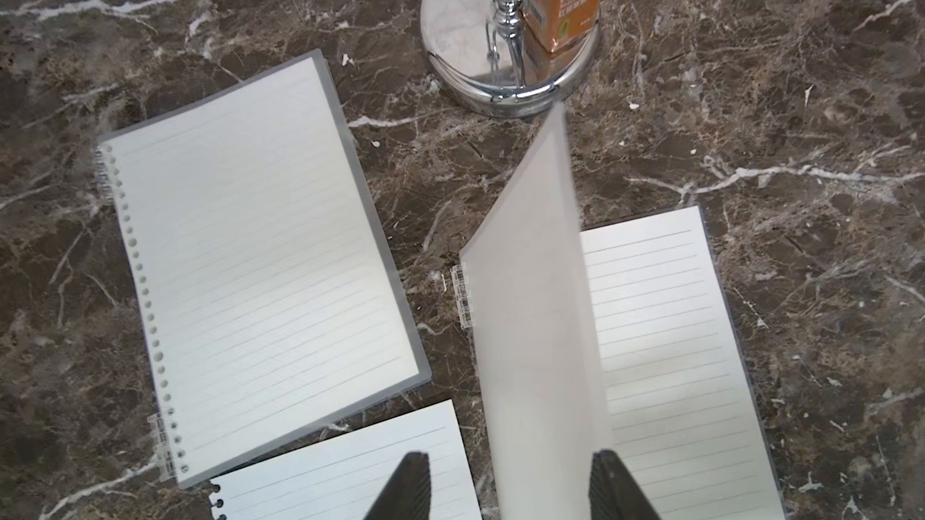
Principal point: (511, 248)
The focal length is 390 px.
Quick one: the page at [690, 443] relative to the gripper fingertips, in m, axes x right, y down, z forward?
0.123, 0.071, 0.170
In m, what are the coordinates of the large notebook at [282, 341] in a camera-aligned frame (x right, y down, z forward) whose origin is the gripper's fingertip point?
-0.164, 0.010, 0.188
